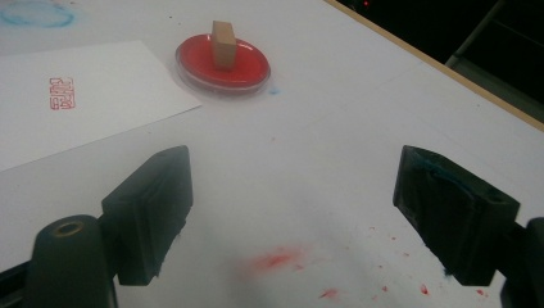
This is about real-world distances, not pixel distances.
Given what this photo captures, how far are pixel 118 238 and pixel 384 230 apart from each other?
0.526 ft

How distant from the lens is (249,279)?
13.7 cm

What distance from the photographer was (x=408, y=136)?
25.9 centimetres

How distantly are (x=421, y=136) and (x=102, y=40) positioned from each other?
0.300 m

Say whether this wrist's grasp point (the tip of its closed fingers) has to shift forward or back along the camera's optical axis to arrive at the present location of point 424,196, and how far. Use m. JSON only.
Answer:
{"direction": "back", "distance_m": 0.031}

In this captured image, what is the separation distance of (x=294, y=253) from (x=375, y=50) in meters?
0.326

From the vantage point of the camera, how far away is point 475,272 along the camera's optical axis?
67mm

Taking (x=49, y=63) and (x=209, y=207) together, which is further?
(x=49, y=63)

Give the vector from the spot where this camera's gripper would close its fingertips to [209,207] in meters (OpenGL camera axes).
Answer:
(-0.044, -0.024, -0.045)

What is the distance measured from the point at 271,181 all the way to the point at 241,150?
0.031 meters

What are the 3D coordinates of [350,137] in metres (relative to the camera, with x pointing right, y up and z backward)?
(0.067, 0.013, -0.235)

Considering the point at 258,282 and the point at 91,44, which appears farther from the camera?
the point at 91,44

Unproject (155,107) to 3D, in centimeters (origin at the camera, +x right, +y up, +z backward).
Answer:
(-8.2, 3.3, -19.8)

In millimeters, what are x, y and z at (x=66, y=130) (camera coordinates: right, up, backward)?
(-123, 14, -166)

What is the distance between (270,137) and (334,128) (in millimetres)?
62

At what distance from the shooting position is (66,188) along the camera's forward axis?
143 millimetres

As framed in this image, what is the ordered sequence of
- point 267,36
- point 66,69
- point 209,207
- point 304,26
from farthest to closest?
point 304,26
point 267,36
point 66,69
point 209,207

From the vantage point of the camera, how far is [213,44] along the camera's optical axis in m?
0.218

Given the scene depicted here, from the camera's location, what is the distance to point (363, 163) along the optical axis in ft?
0.711

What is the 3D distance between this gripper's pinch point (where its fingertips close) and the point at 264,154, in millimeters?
85

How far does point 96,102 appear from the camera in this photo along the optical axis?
0.187 meters

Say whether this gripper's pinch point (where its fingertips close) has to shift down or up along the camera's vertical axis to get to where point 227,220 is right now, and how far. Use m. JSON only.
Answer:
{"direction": "down", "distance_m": 0.030}

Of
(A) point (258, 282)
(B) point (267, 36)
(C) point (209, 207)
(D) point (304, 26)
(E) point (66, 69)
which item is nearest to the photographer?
(A) point (258, 282)

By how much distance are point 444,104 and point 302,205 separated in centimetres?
25.2

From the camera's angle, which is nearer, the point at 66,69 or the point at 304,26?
the point at 66,69

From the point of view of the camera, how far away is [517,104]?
53.78 inches

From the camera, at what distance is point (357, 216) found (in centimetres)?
18.0
